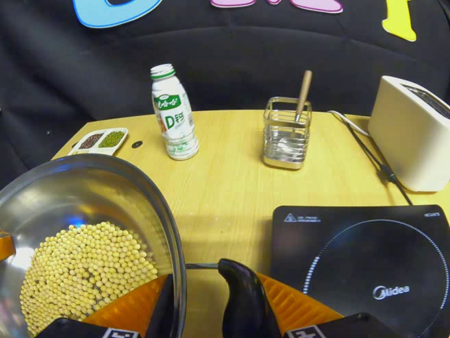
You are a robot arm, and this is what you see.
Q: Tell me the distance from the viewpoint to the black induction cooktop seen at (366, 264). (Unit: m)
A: The camera is 0.18 metres from the black induction cooktop seen at (366, 264).
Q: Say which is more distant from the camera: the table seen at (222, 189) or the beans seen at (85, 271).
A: It's the table.
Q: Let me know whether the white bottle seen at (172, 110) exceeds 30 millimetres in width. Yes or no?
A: yes
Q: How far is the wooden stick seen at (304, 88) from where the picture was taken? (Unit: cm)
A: Roughly 35 centimetres from the viewpoint.
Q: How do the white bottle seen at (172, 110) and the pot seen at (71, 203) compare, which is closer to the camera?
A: The nearer one is the pot.
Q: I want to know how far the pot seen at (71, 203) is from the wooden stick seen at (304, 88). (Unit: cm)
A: It's about 42 centimetres.
